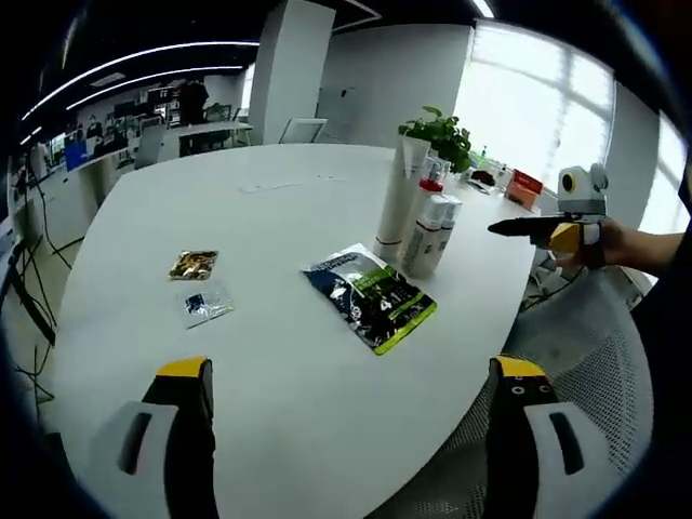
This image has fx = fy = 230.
Input: Straight-line distance, the spot at pixel column 336, row 416 to the spot at pixel column 461, row 380? Give it in meters. Digits only.
Output: 0.140
Input: Straight-line distance, the spot at pixel column 168, row 152 to the spot at pixel column 235, row 188? Give it in meters. Digits only.
Output: 1.843
Input: Straight-line distance, the spot at pixel column 418, row 140 to the spot at pixel column 520, row 384? Give it in meters. Digits only.
Output: 0.286
